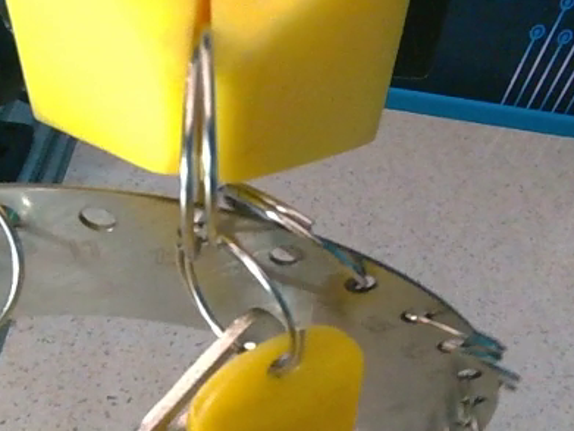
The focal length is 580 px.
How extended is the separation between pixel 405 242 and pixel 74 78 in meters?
0.45

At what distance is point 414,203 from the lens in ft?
1.77

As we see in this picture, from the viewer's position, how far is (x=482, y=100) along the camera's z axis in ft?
2.53

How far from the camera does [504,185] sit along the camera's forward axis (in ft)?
1.97

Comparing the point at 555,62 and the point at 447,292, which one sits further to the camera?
the point at 555,62

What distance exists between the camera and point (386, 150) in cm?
60.3

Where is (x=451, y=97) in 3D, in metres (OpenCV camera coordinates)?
(0.212, -0.152, 0.762)

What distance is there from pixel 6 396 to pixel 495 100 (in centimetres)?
68.1

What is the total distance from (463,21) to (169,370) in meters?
0.56

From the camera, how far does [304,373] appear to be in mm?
69

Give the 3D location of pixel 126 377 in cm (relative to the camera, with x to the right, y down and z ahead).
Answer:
(-9.6, 9.7, 33.5)

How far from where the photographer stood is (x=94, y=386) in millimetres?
326

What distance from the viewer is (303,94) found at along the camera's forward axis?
0.204 ft

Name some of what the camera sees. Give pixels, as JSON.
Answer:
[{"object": "keyring", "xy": [16, 273]}, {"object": "thin silver split ring", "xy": [187, 176]}]

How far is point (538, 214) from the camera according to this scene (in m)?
0.57

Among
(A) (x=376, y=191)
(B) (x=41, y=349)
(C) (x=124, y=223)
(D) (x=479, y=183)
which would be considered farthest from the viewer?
(D) (x=479, y=183)

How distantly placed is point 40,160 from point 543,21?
593mm

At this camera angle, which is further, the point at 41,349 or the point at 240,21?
the point at 41,349
